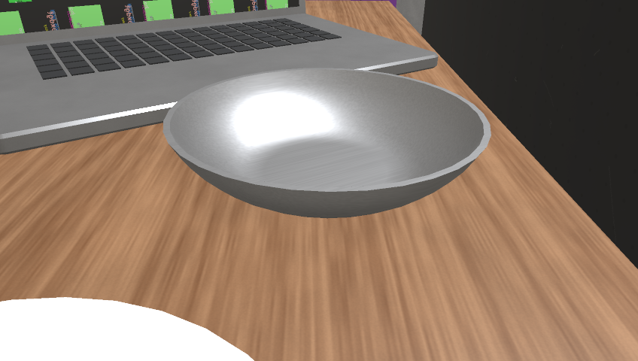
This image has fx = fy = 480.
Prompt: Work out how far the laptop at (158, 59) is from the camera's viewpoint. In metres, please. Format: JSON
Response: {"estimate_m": 0.39}

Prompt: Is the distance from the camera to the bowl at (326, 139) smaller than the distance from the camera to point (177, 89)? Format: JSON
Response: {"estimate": true}

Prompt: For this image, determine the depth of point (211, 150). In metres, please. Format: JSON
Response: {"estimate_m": 0.24}

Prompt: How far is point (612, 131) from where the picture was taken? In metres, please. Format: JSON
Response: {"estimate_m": 0.30}

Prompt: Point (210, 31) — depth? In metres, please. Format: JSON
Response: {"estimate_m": 0.49}

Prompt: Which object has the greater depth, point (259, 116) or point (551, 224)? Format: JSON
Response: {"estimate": "point (259, 116)"}

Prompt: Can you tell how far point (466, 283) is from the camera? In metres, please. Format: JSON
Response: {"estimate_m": 0.18}

